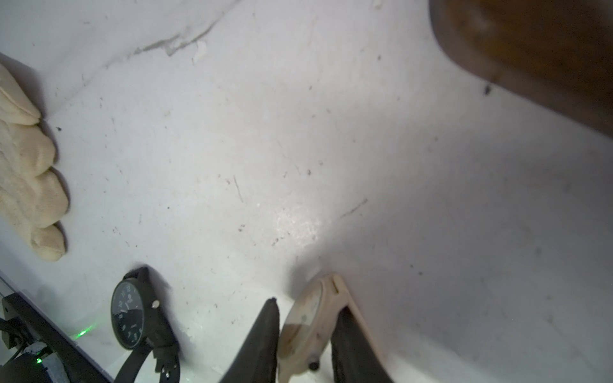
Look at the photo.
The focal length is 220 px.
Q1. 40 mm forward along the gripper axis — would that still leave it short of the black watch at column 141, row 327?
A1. No.

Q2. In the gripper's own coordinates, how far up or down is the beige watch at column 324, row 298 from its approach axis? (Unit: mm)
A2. Just 18 mm up.

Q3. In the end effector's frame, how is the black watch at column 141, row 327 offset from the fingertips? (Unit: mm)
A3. Move 101 mm left, 45 mm down and 19 mm forward.

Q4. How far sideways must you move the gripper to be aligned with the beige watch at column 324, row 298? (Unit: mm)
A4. Around 8 mm right.

